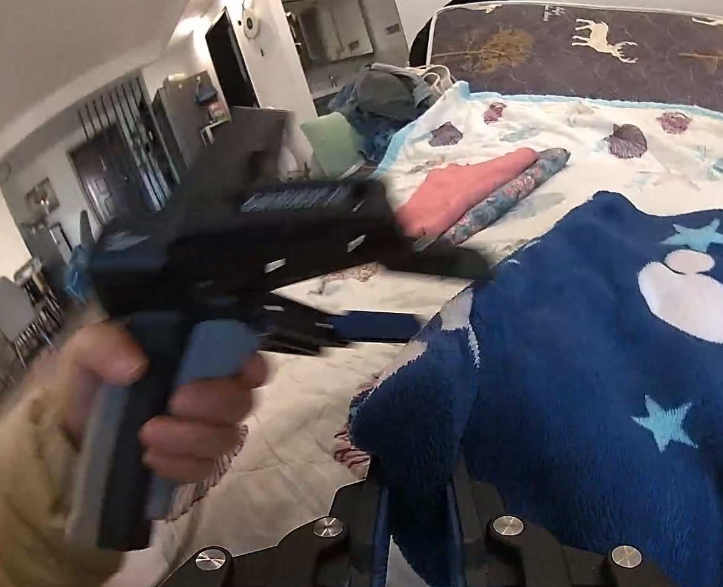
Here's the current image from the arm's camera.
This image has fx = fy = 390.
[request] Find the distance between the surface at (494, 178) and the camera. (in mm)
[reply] 524 mm.
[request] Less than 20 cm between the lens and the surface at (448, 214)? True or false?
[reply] False.
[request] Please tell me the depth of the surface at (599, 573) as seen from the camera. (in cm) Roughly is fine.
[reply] 5 cm.
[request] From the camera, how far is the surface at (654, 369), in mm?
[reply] 111 mm.
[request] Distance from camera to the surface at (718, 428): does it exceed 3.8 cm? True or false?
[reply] True.
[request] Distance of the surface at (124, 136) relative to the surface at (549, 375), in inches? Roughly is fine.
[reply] 206 in.
